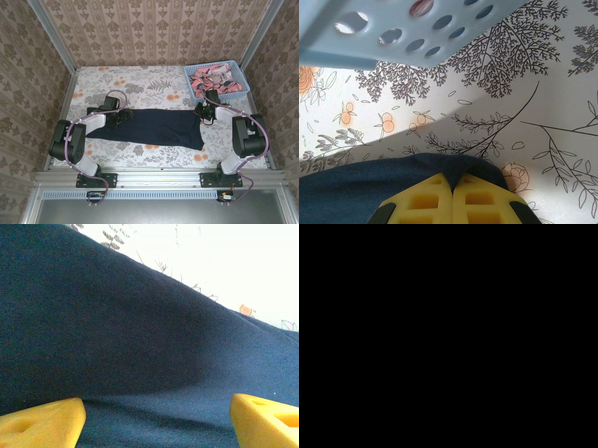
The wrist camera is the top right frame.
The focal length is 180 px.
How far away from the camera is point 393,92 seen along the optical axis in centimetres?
13.1

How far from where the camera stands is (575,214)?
0.298ft

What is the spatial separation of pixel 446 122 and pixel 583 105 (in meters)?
0.073

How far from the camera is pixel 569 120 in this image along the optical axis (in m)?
0.088

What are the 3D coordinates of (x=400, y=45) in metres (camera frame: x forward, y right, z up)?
(0.072, -0.020, 0.027)

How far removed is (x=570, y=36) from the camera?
8.5 centimetres

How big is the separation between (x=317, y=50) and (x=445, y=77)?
7.1 centimetres

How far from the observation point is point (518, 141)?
0.099 m

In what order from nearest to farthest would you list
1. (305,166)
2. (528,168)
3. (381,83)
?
1. (528,168)
2. (381,83)
3. (305,166)

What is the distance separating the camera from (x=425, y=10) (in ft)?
0.198

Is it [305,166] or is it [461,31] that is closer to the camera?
[461,31]

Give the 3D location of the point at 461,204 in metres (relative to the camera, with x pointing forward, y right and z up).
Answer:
(0.061, 0.004, -0.032)

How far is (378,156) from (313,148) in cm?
8.8

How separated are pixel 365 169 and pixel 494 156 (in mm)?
104

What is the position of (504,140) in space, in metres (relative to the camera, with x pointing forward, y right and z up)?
(0.102, 0.030, -0.016)

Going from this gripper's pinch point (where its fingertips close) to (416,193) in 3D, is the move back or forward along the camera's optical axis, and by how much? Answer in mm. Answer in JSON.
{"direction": "back", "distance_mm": 23}

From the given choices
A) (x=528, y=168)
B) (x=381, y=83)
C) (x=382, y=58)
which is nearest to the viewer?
(x=382, y=58)

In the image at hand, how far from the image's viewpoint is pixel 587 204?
8.8 centimetres

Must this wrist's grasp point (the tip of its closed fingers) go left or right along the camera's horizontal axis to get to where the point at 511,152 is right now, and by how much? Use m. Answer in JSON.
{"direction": "right", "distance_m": 0.033}

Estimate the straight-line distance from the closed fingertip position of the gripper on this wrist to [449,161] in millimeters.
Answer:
18

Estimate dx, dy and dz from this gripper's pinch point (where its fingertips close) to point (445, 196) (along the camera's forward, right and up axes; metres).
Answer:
(-0.026, -0.003, 0.004)

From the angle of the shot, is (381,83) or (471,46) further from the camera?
(381,83)

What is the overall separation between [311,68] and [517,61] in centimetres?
18.2

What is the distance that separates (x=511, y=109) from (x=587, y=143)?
38mm

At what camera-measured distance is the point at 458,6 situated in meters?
0.068

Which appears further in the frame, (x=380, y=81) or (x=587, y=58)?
(x=380, y=81)

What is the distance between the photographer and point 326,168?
17.3cm
